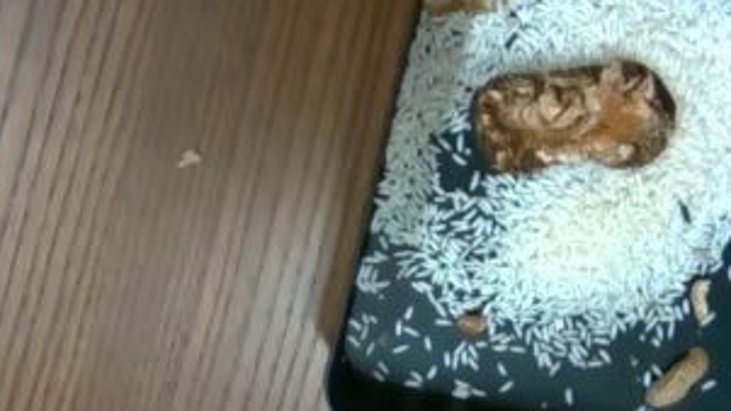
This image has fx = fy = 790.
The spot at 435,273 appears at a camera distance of 30.5 cm.
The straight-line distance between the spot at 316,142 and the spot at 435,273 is 6.7 cm.
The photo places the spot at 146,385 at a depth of 30.4 cm.
